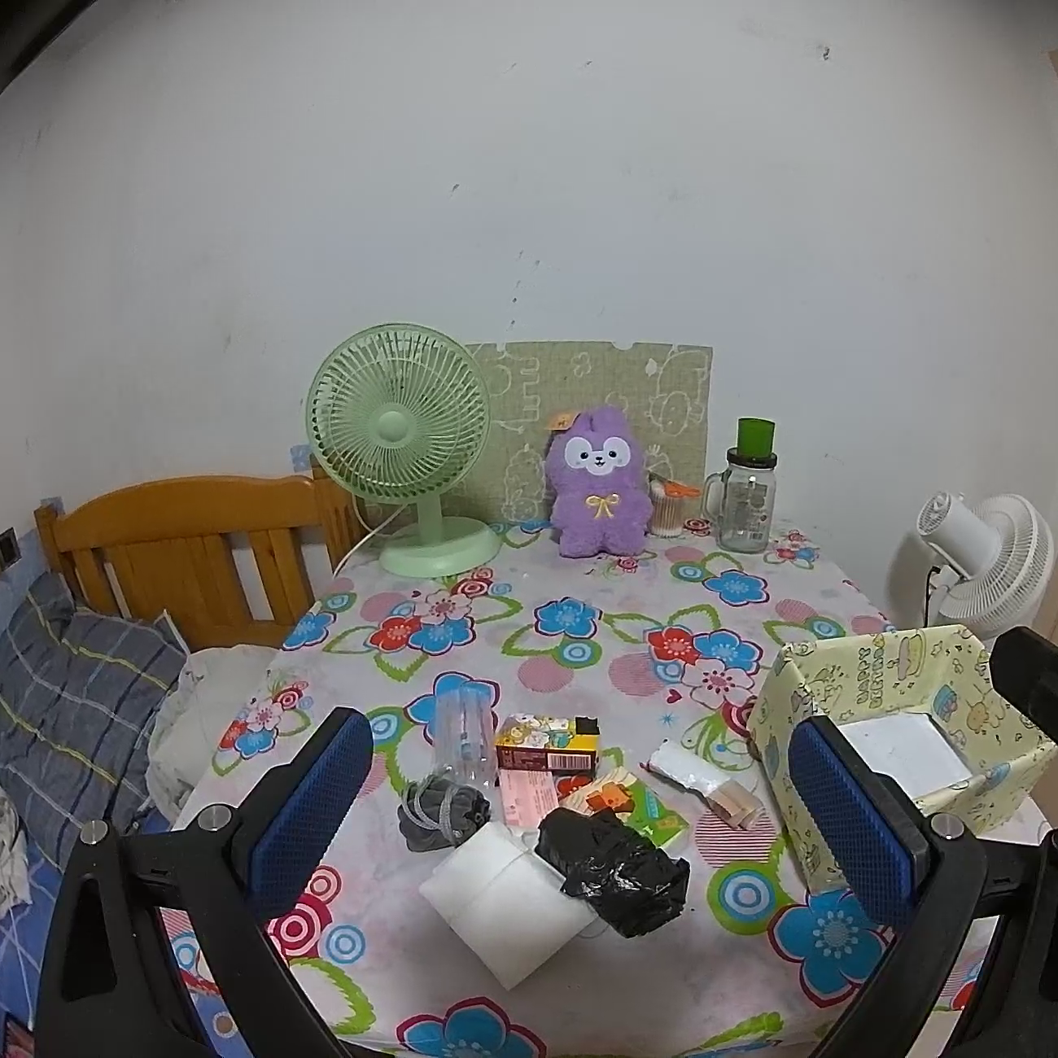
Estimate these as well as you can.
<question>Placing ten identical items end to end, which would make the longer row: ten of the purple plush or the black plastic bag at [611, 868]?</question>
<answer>the purple plush</answer>
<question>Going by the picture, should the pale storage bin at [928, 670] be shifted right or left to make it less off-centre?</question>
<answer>left</answer>
